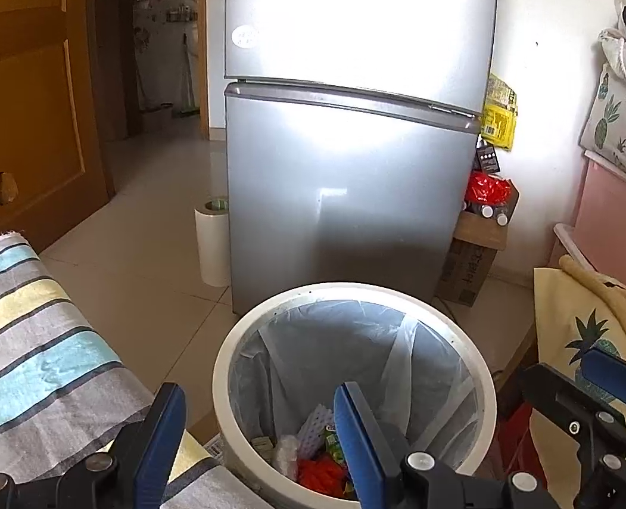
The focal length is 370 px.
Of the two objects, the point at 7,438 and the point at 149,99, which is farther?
the point at 149,99

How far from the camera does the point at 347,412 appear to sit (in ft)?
0.332

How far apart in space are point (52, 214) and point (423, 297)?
137.5 centimetres

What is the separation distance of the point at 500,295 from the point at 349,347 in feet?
3.404

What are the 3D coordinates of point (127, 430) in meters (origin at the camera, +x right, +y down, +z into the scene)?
(-0.048, 0.046, 0.079)

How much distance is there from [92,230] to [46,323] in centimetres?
131.1

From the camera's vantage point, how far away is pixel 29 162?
3.402 ft

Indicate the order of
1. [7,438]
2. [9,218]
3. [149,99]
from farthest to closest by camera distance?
1. [149,99]
2. [9,218]
3. [7,438]

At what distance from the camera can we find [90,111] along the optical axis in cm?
129.5

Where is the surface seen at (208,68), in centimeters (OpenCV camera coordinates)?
(-68.0, -131.8, 225.3)

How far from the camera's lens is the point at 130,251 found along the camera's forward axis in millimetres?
1226

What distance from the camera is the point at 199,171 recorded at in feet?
6.439

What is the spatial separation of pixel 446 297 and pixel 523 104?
26.80 inches

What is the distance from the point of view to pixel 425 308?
365 mm

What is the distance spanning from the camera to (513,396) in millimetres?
708

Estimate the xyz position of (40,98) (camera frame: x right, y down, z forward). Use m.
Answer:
(-0.985, -0.634, 1.004)

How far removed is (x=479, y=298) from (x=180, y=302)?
38.91 inches

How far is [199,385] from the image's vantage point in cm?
78.4

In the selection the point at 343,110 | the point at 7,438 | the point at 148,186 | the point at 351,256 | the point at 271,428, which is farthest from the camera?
the point at 148,186

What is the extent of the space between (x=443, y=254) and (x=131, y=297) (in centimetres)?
88.3

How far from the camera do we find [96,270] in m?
1.113

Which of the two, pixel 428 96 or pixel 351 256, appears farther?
pixel 351 256
